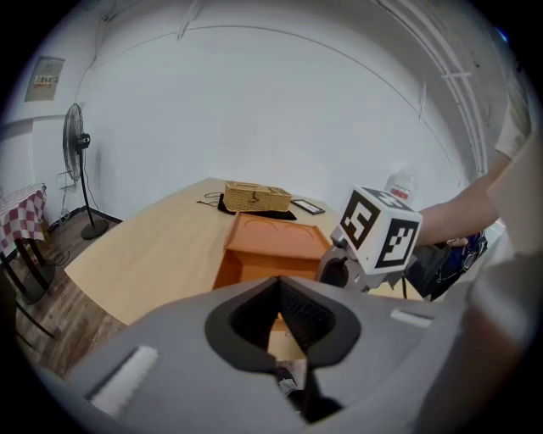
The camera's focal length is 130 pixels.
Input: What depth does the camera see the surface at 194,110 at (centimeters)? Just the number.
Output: 71.3
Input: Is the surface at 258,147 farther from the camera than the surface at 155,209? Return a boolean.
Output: true
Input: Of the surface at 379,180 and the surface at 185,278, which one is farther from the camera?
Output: surface at 379,180
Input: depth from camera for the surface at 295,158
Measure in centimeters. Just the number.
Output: 92.7
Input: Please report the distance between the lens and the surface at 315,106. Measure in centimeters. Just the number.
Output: 75.7
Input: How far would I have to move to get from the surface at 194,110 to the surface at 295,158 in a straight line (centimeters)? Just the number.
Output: 87.6
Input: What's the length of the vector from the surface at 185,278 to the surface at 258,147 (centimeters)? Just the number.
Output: 92.0
